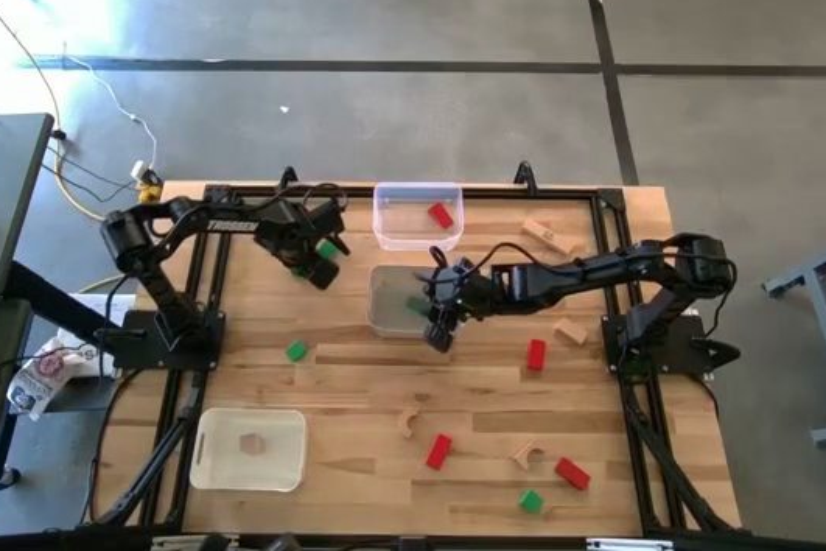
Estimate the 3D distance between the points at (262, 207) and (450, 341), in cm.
39.9
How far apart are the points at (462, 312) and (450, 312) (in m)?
0.030
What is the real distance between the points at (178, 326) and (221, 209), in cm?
26.6
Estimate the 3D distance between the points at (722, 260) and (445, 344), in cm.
43.6
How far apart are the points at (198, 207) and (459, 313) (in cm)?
46.2
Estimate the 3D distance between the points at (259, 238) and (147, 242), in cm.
33.9
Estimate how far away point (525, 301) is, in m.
0.763
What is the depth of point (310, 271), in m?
1.046
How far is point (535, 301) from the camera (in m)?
0.760
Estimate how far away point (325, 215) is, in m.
0.932
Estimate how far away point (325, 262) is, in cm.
102.9
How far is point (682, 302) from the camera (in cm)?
76.6
